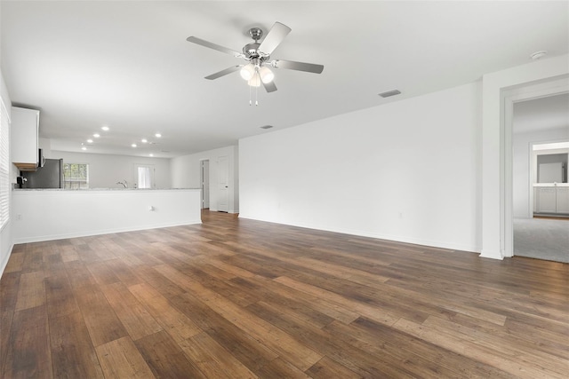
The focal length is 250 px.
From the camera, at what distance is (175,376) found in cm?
131

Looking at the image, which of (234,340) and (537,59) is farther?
(537,59)

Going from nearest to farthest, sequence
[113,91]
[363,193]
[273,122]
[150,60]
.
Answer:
1. [150,60]
2. [113,91]
3. [363,193]
4. [273,122]

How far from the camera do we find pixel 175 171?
12.5m

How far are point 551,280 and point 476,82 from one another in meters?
2.71

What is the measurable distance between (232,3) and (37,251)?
4.59 meters

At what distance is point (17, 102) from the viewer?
4234 mm

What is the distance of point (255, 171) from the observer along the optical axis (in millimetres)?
7520

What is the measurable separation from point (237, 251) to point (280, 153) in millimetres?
3539

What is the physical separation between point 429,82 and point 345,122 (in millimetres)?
1806

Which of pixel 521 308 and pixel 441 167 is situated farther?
pixel 441 167

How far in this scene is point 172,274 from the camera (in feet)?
9.30

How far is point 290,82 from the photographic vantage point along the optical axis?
3.68 meters

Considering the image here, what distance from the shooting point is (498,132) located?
3.37 metres

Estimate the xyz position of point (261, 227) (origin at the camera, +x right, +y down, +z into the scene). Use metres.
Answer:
(-0.54, 0.92, 6.06)

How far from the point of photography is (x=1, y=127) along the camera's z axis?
313 centimetres

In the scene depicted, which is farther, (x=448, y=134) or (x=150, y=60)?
(x=448, y=134)

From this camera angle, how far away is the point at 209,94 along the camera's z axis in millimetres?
4109

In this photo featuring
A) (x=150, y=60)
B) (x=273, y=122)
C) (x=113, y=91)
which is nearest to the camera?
(x=150, y=60)

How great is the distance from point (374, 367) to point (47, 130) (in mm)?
8828

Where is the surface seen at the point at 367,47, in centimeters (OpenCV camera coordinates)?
(90, -153, 272)

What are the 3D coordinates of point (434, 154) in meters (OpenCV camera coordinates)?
(2.42, -0.56, 4.07)

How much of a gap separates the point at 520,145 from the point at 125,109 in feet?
33.9
